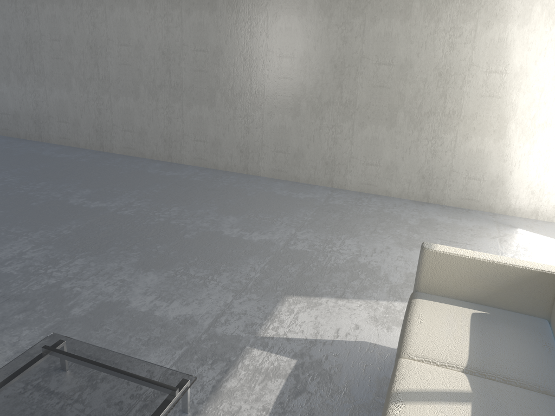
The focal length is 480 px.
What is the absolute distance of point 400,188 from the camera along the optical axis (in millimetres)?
4938

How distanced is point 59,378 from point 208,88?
4.02m

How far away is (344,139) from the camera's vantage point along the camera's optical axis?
499 cm

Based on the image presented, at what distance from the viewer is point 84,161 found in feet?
18.4

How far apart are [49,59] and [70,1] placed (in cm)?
80

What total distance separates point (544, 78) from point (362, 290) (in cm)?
269

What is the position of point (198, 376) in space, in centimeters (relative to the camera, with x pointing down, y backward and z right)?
(78, -222, -36)

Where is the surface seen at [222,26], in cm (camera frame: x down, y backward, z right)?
(-192, -509, -58)

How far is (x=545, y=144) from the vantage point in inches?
172

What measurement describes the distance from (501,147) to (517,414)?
3443 mm

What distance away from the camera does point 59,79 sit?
603cm

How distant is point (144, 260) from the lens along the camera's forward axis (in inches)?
130

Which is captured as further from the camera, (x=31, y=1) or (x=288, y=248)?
(x=31, y=1)

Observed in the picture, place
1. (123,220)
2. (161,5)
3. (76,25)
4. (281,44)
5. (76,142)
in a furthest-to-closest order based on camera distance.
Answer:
(76,142) → (76,25) → (161,5) → (281,44) → (123,220)

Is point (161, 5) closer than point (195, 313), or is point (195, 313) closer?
point (195, 313)

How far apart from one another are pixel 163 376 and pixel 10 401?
0.54 metres

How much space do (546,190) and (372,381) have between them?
10.4ft

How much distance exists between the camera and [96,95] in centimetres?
591

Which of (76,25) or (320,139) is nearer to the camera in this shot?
(320,139)

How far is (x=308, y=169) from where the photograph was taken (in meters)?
5.23

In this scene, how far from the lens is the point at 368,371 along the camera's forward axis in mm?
2314

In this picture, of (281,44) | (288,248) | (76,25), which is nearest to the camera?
(288,248)

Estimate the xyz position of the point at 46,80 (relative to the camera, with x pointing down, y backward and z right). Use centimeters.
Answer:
(-162, -610, -293)
